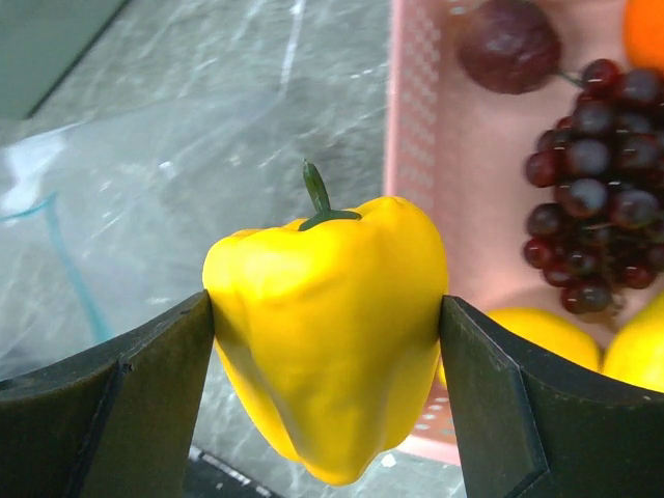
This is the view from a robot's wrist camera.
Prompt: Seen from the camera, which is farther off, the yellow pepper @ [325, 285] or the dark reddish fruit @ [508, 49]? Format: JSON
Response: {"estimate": "dark reddish fruit"}

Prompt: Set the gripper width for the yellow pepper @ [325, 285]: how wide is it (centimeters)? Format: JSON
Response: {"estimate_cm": 8.3}

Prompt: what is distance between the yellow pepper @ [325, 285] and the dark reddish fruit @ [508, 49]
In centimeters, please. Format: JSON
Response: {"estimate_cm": 22.7}

